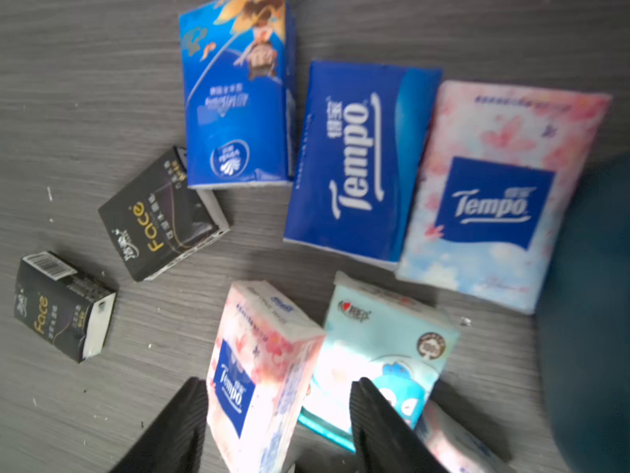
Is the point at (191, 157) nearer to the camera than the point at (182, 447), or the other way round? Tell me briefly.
The point at (182, 447), by the look of it.
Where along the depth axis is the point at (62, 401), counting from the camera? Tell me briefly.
I'd estimate 19.4 centimetres.
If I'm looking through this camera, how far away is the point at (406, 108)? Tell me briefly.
10.5 centimetres or so.
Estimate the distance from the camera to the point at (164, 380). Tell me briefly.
Around 17.3 centimetres.
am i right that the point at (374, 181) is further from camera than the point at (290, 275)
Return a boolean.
false
